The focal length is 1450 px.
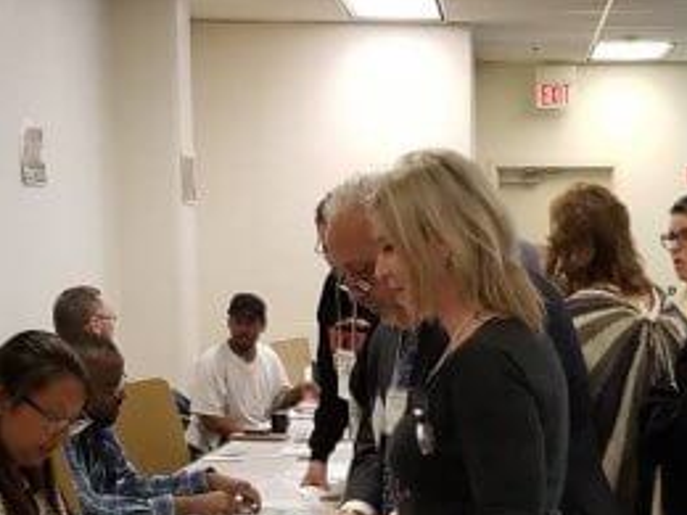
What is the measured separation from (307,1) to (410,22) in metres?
0.97

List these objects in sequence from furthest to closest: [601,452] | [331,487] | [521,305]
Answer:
[331,487] → [601,452] → [521,305]

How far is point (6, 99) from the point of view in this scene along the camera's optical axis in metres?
6.26

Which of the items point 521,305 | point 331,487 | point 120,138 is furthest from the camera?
point 120,138

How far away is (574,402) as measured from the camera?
2.40 meters

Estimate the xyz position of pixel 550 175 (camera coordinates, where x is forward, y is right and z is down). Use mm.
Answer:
(10851, 1551, -613)

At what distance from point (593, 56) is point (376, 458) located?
7.81 meters

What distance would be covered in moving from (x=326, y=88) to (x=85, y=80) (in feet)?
6.99

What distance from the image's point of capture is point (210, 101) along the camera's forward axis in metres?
9.39

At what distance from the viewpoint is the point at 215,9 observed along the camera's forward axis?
8977 millimetres

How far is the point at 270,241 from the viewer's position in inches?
366

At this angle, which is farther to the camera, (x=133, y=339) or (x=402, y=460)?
(x=133, y=339)

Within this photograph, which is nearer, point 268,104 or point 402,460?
point 402,460

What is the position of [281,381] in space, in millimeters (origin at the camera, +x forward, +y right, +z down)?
(6662, -282, 568)

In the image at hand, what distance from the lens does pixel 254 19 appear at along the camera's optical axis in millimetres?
9319

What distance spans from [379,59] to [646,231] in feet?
8.66

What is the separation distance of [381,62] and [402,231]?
7403 millimetres

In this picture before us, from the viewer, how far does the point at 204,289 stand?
367 inches

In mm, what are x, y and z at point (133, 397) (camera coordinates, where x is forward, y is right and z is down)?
(5625, -800, 539)

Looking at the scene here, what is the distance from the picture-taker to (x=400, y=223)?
2028 mm

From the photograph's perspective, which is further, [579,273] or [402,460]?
[579,273]

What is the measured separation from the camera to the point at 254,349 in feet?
21.3

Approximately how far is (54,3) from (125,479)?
3441 mm
